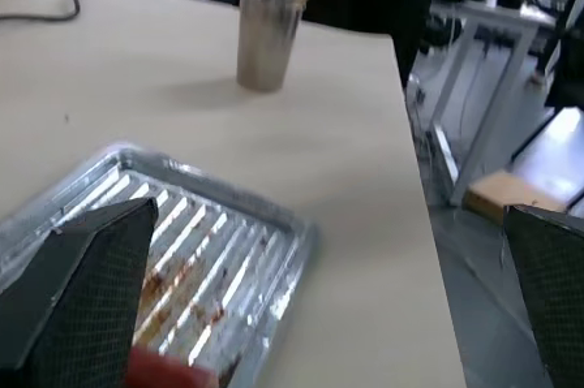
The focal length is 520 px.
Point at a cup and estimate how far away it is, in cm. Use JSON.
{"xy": [270, 14], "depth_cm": 46.8}
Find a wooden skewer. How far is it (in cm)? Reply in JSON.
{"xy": [301, 1], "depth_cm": 48.7}
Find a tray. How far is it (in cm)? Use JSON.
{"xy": [230, 253], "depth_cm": 28.3}
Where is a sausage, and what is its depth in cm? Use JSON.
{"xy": [159, 379], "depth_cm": 19.9}
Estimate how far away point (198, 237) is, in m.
0.288
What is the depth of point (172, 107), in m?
0.440
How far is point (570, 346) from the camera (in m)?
0.078
